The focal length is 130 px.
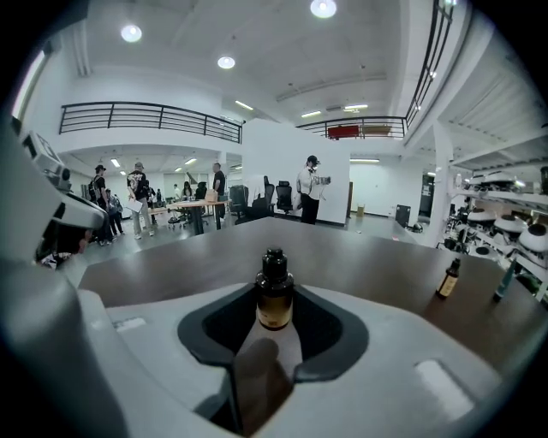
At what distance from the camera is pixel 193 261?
0.271m

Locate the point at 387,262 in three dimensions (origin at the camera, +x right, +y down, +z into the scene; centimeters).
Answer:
(28.7, 10.1, 26.6)

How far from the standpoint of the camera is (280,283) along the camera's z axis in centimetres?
9.3

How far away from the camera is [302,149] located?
333.5 centimetres

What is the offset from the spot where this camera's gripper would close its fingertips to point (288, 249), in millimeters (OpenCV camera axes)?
(43, 21, 249)

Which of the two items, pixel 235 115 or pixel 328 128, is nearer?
pixel 328 128

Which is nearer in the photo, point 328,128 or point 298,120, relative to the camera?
point 328,128

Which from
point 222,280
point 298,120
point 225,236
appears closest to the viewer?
point 222,280

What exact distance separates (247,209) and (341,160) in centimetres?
264.6

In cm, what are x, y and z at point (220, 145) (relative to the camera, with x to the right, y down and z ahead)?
(-196.9, -273.0, 398.6)

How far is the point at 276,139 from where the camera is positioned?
3.679 metres

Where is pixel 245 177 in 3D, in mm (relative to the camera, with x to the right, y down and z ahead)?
(-1175, -1732, 4716)

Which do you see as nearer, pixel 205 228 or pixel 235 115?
pixel 205 228

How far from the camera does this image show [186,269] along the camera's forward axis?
236mm

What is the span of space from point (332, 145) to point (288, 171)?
1.430 m

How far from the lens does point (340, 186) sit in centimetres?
304.8

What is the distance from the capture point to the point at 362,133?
355.3 centimetres

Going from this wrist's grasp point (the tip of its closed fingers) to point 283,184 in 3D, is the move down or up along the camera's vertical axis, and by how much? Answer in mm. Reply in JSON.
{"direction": "up", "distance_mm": 1178}

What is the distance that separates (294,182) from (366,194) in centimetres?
333.4

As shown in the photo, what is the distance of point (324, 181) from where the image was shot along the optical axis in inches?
84.85

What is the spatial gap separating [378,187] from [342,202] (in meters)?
2.874

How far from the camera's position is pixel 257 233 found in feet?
1.542

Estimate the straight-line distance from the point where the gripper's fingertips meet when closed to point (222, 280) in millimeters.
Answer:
156

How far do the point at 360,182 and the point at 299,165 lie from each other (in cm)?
308.9

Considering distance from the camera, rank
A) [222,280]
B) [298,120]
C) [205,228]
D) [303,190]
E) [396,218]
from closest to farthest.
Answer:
[222,280] < [303,190] < [205,228] < [396,218] < [298,120]

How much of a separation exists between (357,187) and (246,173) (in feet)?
14.935

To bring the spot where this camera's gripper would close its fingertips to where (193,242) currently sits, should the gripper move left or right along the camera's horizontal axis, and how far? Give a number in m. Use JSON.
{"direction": "left", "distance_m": 0.255}
